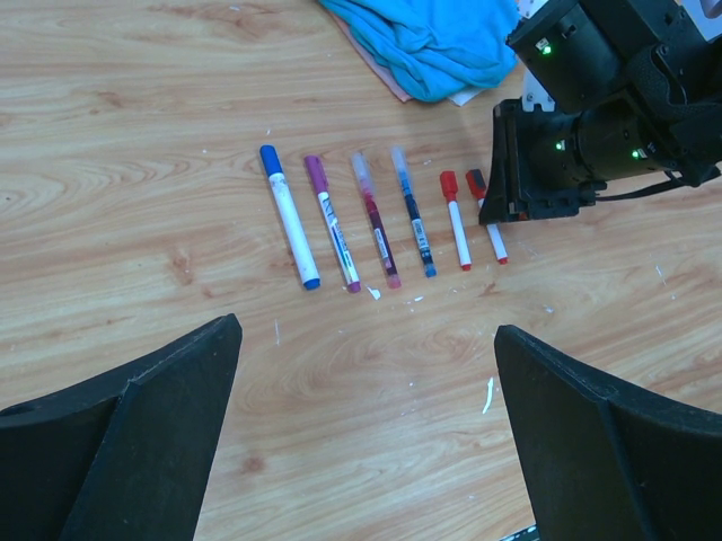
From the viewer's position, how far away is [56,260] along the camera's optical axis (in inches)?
13.77

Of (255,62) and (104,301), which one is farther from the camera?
(255,62)

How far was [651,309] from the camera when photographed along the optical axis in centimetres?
46.9

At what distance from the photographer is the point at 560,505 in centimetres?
9.7

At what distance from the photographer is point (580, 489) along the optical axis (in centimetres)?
8.8

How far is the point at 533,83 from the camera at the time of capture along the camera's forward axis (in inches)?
13.51

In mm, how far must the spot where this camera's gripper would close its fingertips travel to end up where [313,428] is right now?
233

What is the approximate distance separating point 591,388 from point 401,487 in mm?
304

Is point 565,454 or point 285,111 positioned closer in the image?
point 565,454

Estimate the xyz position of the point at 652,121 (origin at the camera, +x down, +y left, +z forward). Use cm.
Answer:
(-8.8, -16.2, 24.8)

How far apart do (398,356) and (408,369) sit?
0.045 ft

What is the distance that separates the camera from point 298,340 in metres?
0.373

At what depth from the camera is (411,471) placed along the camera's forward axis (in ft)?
1.175

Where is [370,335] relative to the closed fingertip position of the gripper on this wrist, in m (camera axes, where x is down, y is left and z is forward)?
(0.035, -0.003, 0.239)

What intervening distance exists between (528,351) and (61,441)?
0.103 m

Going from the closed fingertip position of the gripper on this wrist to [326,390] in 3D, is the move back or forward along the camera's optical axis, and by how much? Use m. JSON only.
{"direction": "forward", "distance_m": 0.215}

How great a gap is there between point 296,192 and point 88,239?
180mm

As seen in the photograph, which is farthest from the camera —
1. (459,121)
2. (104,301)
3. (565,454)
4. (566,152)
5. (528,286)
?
(459,121)

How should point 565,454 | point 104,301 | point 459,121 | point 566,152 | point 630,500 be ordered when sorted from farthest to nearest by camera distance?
1. point 459,121
2. point 104,301
3. point 566,152
4. point 565,454
5. point 630,500

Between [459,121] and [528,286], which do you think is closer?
[528,286]

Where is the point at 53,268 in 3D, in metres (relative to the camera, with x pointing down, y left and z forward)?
(-0.005, 0.251, 0.347)

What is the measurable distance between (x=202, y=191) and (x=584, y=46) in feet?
1.037

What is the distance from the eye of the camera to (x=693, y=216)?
1.736 feet

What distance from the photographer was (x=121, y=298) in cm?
35.2

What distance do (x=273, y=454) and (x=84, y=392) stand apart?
281 mm

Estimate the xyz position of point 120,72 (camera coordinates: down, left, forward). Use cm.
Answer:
(-19.4, 23.8, 41.8)

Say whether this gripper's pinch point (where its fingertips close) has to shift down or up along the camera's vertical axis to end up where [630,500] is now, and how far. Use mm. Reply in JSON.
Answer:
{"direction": "down", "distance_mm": 19}
